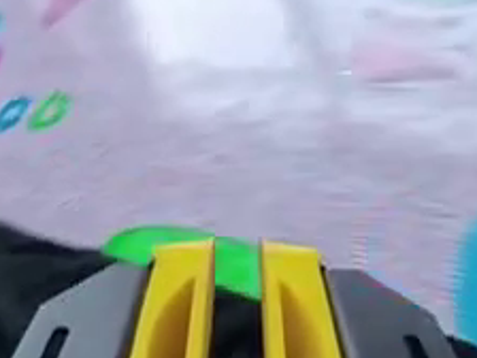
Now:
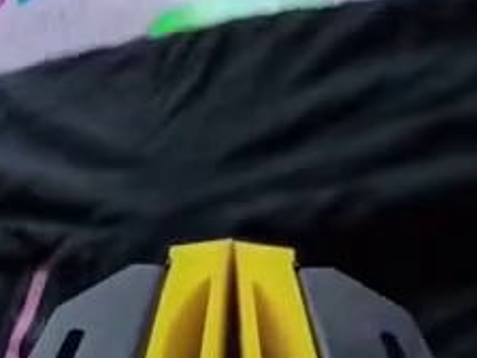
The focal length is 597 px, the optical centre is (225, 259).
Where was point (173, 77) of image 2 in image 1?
hidden
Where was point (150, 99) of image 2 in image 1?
hidden
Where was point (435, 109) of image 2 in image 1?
out of view
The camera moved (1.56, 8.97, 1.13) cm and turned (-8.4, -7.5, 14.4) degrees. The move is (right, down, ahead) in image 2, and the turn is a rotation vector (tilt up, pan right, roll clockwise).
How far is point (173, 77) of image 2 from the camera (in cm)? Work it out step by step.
Match in image 1: hidden, so can't triangulate
Depth ~ 31.7 cm
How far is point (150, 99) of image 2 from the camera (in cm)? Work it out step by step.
Match in image 1: hidden, so can't triangulate
Depth ~ 32.5 cm
